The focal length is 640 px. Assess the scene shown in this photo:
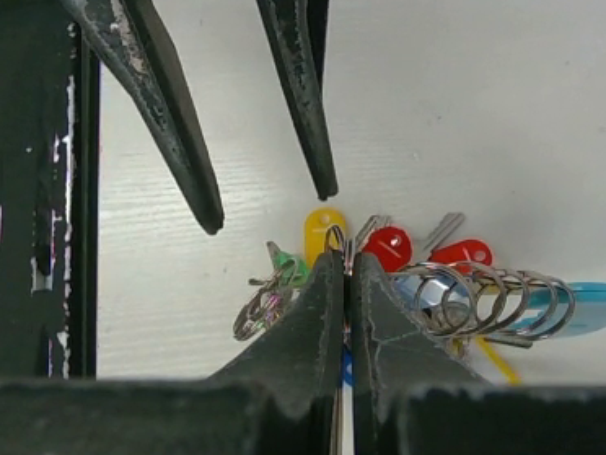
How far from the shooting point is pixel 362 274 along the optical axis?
12.6 centimetres

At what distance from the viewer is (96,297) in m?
0.347

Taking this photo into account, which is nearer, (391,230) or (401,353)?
(401,353)

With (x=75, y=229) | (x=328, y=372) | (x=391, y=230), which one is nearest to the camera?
(x=328, y=372)

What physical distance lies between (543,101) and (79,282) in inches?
10.61

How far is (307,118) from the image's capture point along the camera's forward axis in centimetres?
14.2

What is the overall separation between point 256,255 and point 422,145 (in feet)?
0.352

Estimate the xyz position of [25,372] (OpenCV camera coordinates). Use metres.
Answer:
(-0.141, 0.074, 0.341)

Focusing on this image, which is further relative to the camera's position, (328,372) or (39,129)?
(39,129)

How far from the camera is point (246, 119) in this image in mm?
356

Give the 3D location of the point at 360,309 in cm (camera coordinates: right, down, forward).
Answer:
(1.0, 1.4, 10.7)

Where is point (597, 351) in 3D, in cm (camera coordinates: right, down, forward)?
(14.9, 6.3, 31.3)

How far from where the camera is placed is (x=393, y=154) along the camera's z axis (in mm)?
344

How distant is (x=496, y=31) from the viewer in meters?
0.351

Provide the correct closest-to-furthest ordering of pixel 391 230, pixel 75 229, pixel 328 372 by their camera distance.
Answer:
pixel 328 372
pixel 391 230
pixel 75 229

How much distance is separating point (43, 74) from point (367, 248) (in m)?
0.211

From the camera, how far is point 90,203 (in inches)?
14.03

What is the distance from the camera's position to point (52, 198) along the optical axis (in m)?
0.358

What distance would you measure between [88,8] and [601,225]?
284 millimetres

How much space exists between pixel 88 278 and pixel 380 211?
0.520 ft

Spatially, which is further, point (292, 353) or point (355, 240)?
point (355, 240)

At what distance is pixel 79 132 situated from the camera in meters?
0.364

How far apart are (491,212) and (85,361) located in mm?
225
